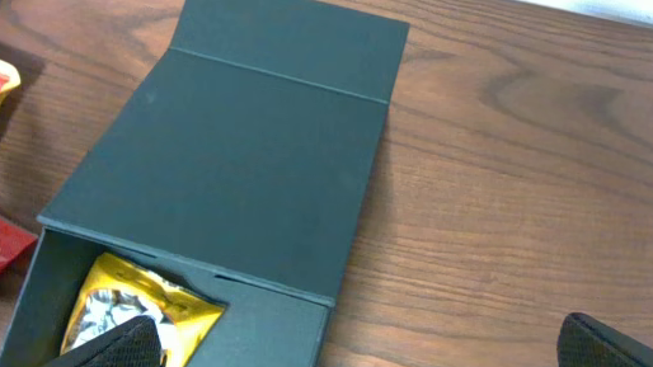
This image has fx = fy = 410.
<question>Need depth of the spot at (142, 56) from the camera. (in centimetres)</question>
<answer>around 37.8 cm</answer>
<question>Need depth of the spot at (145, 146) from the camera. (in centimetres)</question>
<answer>around 31.4 cm</answer>
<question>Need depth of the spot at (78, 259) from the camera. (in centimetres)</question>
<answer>around 31.8 cm</answer>
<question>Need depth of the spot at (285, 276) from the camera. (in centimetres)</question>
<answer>around 26.1 cm</answer>
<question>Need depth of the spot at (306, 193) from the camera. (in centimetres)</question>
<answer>around 30.1 cm</answer>
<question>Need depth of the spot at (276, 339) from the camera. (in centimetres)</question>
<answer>around 33.4 cm</answer>
